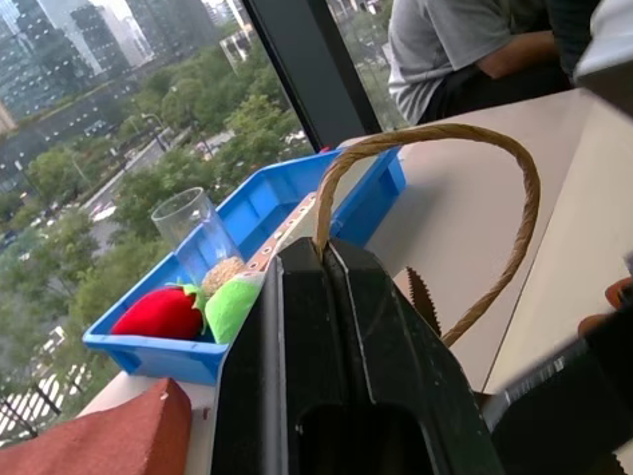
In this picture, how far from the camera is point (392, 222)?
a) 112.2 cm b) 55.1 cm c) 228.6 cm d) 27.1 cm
b)
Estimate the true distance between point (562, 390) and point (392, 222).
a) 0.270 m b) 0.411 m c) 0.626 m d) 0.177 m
b)
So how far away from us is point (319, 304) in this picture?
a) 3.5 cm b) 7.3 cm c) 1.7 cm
b)
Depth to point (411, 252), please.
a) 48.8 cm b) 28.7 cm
a)
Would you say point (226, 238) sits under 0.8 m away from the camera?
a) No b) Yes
b)
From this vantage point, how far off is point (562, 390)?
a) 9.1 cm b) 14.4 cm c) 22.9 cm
b)
